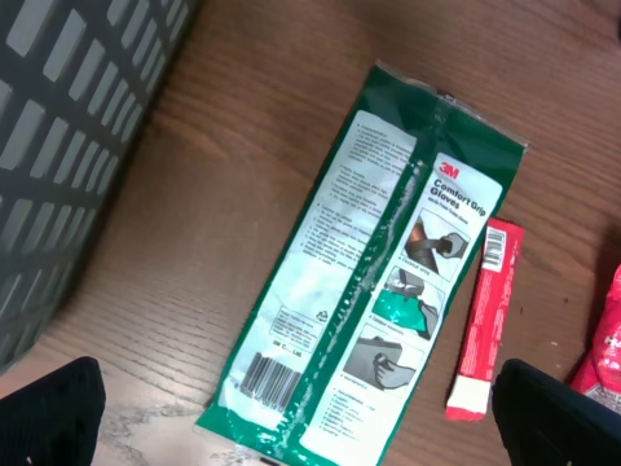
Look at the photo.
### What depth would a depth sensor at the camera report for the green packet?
12.0 inches

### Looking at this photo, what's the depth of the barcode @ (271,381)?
11.9 inches

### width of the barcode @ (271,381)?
1.4 inches

